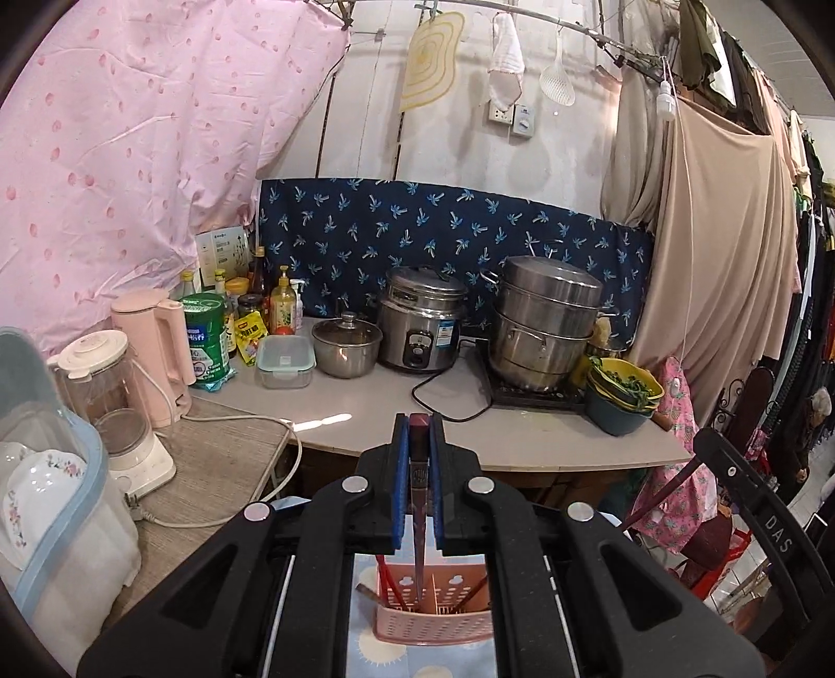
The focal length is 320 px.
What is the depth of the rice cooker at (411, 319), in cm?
87.5
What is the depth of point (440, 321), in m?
0.833
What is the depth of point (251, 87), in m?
0.600
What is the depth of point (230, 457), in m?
0.461
